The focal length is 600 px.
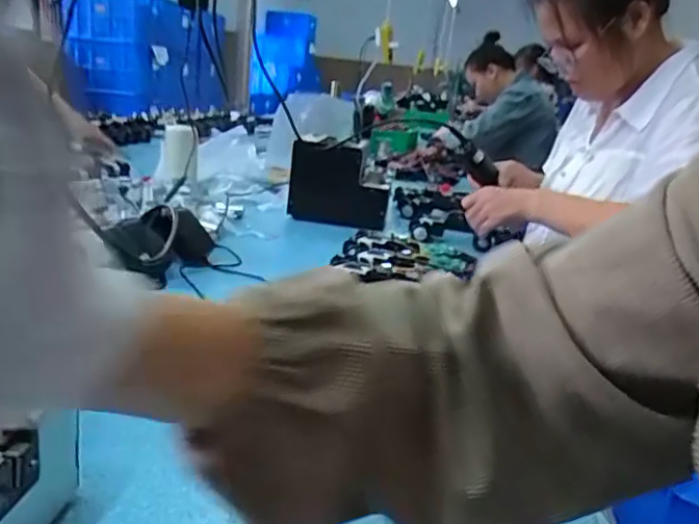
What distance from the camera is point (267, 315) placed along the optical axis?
223 millimetres

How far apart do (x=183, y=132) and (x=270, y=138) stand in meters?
0.458

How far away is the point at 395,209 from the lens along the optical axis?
1232 millimetres

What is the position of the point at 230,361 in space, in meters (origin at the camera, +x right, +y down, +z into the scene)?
(-0.042, 0.035, 0.208)

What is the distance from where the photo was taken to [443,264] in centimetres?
78.0

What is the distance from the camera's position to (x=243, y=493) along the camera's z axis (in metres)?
0.225

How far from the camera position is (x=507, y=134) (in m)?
2.172

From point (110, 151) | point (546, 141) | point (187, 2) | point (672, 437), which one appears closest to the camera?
point (672, 437)

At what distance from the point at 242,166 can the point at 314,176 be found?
30.1 centimetres

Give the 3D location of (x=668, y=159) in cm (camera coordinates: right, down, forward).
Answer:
(45.7, -14.7, 85.3)

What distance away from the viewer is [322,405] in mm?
226

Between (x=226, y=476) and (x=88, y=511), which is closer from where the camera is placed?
(x=226, y=476)

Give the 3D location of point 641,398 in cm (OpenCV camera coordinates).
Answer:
(11.9, 5.6, 24.3)

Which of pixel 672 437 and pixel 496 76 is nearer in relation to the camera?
pixel 672 437

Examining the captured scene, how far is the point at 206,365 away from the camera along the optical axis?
0.662 feet

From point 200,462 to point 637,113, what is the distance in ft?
3.065

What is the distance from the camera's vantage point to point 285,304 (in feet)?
0.755

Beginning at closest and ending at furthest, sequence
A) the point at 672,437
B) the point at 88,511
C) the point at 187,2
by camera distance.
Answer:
the point at 672,437
the point at 88,511
the point at 187,2

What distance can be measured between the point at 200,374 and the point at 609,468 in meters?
0.182

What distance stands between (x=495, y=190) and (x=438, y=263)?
0.771 feet

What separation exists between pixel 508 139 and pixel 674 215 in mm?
2067

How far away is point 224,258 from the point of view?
2.687 ft

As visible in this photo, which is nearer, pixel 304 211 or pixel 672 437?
pixel 672 437
